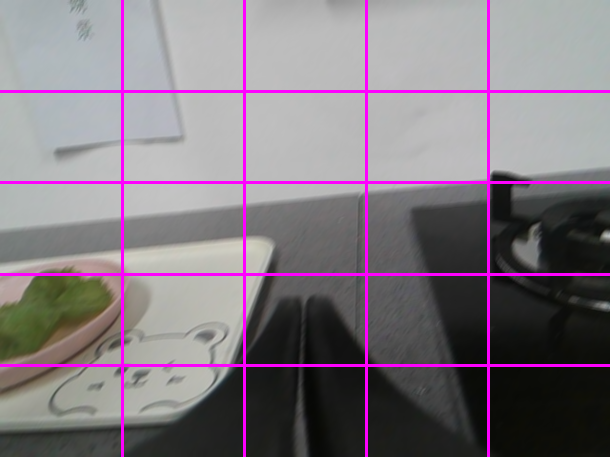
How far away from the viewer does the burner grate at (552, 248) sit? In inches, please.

14.3

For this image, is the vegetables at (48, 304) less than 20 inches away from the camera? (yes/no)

Yes.

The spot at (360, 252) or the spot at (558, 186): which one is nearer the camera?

spot at (360, 252)

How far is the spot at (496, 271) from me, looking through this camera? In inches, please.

15.8

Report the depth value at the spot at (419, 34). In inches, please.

23.9

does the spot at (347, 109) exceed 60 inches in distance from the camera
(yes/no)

No.

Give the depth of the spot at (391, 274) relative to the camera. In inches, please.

17.1

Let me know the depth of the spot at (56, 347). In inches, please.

13.6

